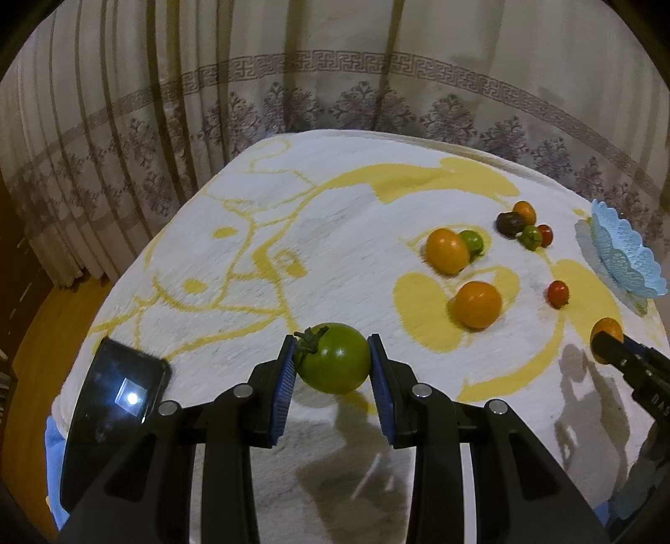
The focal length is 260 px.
Along the viewing direction, how far away is point (296, 436), in inches?
5.0
Determine whether point (488, 327) or point (449, 157) is closer to the camera.
point (488, 327)
I want to know how far point (123, 341) is from the camera. Use inches.
6.0
Depth reading at point (447, 349), in inches?
6.7
